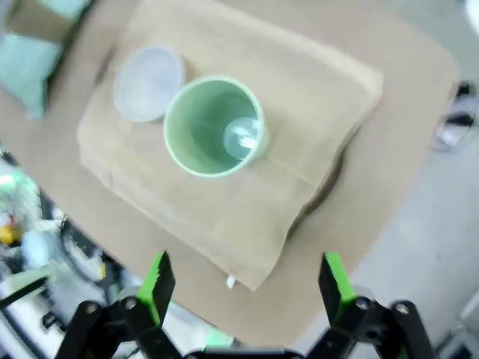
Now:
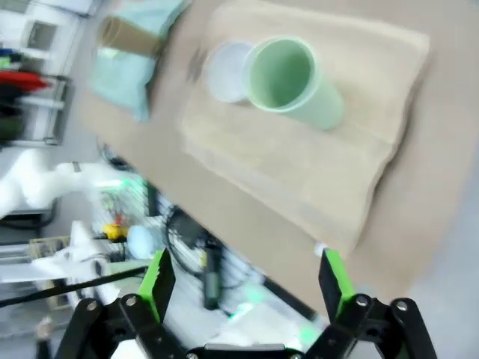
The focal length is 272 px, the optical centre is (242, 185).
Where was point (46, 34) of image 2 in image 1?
out of view
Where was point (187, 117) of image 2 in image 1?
[83, 126]
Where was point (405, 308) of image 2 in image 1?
on the gripper
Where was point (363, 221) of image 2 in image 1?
[277, 260]
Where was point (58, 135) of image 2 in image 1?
out of view
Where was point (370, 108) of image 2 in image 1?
[294, 144]
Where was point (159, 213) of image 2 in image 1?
[53, 217]
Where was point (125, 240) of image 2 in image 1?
[20, 244]
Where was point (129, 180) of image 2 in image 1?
[23, 176]
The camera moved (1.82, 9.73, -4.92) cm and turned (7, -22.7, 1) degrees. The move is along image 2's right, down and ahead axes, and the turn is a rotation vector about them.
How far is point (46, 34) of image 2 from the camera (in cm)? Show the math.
Match in image 1: out of view, so can't triangulate
Estimated depth: about 280.8 cm
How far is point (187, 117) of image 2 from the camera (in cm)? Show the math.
Match in image 1: (83, 126)
Lens distortion: too large to triangulate
Estimated depth: about 55.1 cm
